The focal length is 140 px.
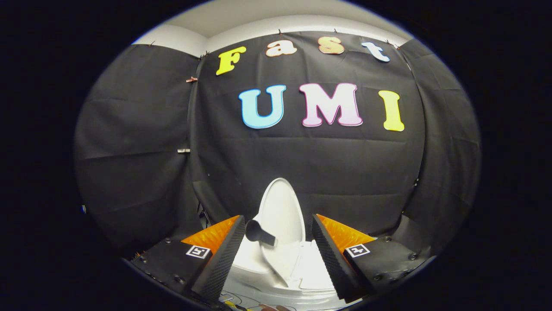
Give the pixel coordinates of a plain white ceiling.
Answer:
[258, 17]

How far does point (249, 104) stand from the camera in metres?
0.849

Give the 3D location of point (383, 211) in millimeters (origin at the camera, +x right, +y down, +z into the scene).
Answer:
(683, 376, 696)

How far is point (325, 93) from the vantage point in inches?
27.63

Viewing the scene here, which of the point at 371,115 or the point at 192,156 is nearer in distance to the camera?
the point at 371,115

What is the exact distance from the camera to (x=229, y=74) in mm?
880

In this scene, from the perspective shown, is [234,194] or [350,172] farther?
[234,194]

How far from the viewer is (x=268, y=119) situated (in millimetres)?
824

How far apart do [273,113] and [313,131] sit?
0.899 ft

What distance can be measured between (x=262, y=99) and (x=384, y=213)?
1.185 m

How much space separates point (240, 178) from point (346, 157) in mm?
704

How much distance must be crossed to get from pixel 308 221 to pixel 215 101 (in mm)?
1221

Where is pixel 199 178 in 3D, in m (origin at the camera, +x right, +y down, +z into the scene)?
(-0.696, 0.169, 1.068)

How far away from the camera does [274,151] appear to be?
2.758ft

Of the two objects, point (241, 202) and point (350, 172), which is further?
point (241, 202)

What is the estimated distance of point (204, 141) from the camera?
1.013 meters

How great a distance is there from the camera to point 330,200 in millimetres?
780

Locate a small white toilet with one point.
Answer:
(280, 255)

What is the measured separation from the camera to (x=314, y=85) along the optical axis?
28.06 inches
